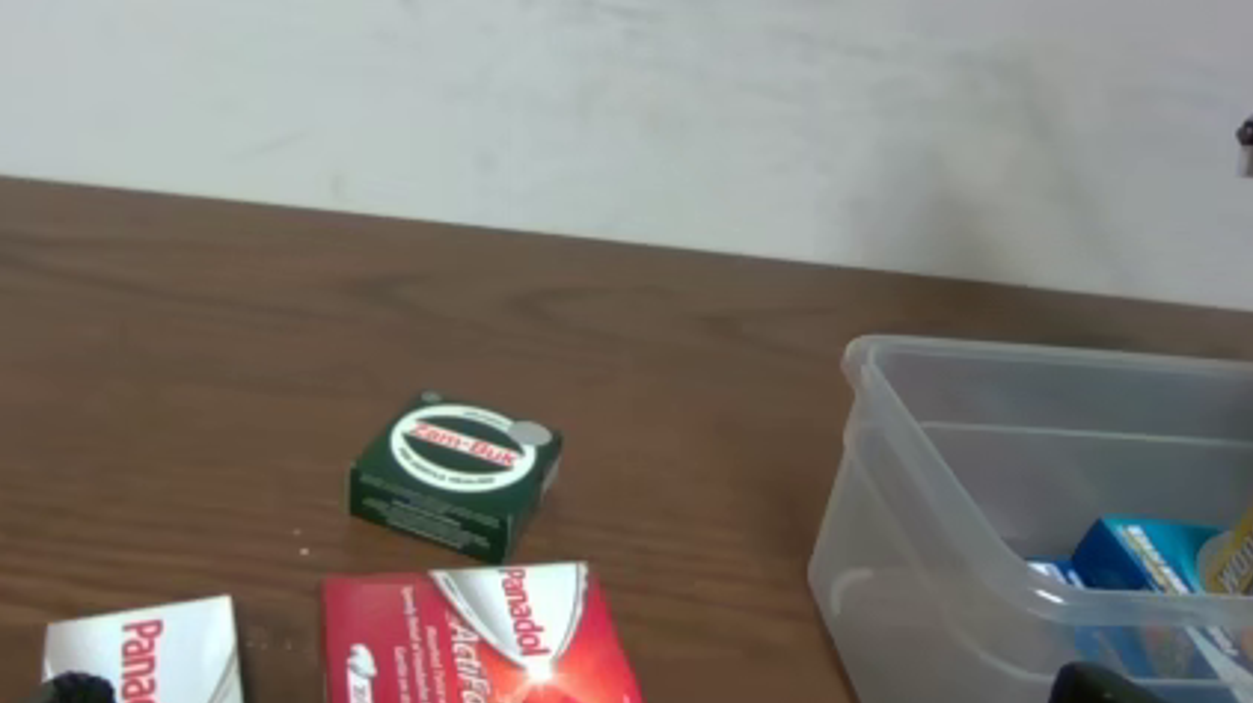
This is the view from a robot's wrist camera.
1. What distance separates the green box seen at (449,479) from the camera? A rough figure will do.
Roughly 36 centimetres
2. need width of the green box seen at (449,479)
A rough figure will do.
Roughly 7 centimetres
